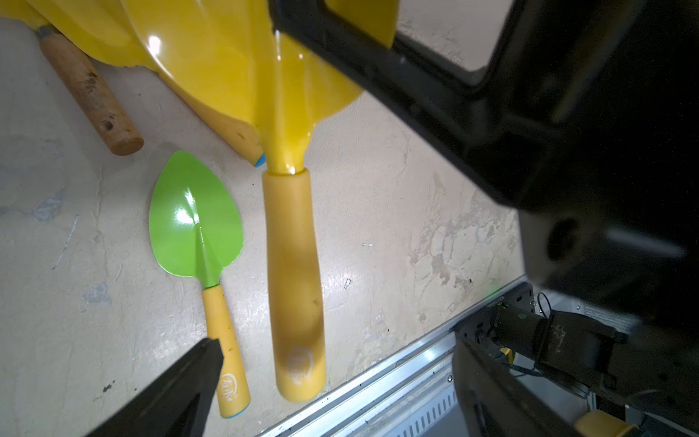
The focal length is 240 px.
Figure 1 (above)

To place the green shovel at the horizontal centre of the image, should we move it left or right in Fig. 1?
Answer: right
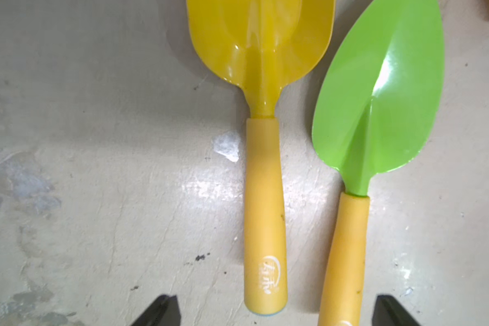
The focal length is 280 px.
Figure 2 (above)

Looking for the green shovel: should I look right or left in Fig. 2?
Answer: right
